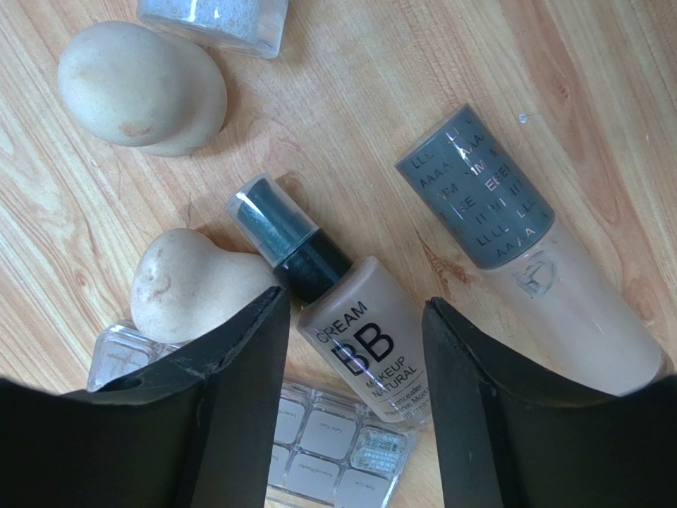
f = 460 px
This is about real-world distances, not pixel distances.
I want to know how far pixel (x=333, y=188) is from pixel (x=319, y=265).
36 millimeters
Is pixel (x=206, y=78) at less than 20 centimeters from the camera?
Yes
